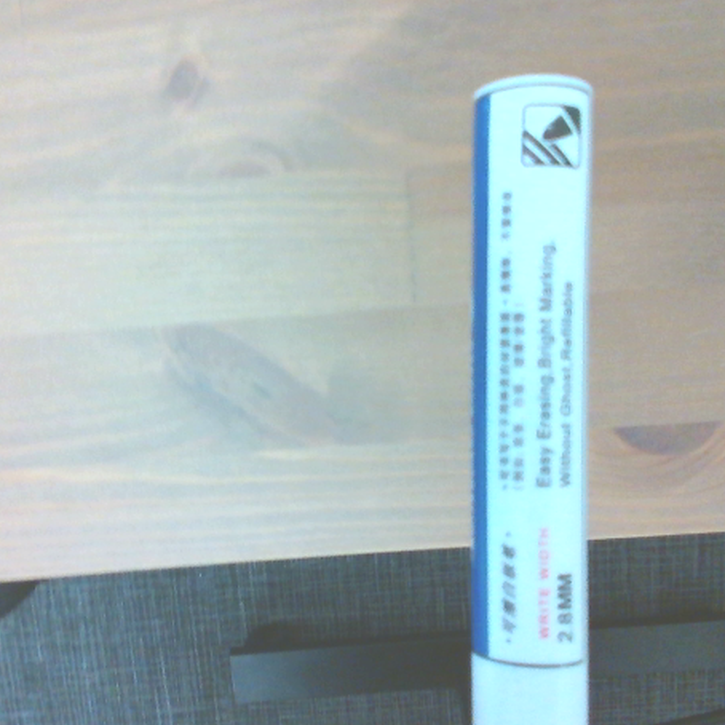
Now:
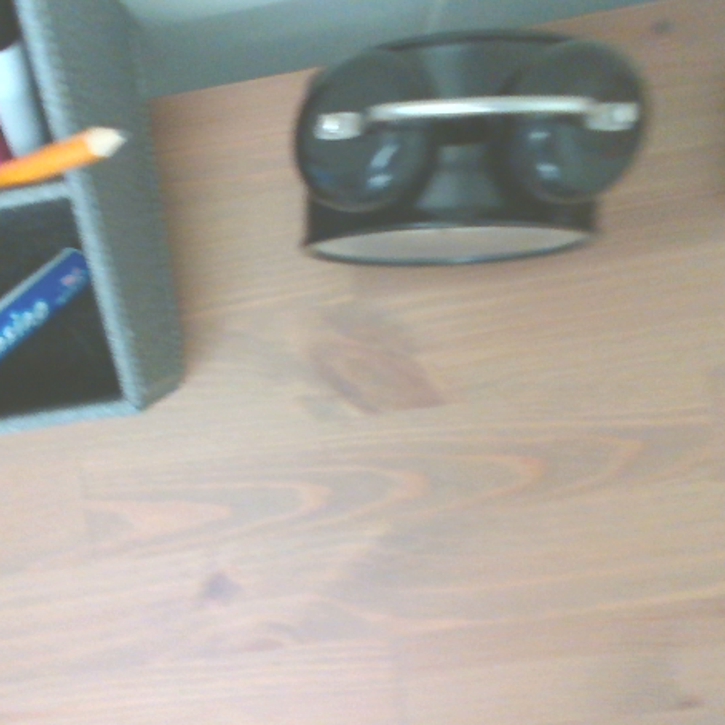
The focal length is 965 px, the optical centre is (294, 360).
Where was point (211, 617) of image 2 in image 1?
[177, 126]
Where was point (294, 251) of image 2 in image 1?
out of view
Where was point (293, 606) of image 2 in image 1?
[281, 117]
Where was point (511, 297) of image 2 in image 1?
out of view
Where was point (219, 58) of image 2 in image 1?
out of view
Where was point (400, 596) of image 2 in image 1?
[420, 111]
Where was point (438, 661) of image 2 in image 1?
[460, 202]
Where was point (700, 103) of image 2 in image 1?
out of view
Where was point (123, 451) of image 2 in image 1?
out of view
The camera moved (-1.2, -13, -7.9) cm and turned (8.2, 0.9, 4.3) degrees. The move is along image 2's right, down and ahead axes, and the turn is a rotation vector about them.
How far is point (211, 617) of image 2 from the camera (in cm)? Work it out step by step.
Same point in image 1: (177, 126)
Lens distortion: small
With the camera's turn undone = (177, 126) rotated by (-8.2, -0.9, -4.3) degrees = (153, 278)
Parallax in y = 278 − 617 = -339 px
Pixels from centre = 278 − 360 = -82 px
Depth = (focal length × move down − pixels from centre × move ahead) ÷ parallax = (965 × (-13) − (-82) × (-7.9)) ÷ (-339) = (-12545 − 647.8) ÷ (-339) = -13192.8 ÷ (-339) = 38.9 cm
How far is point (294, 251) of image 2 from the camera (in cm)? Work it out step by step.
Same point in image 1: out of view, so can't triangulate
Depth by eye ≈ 37.2 cm
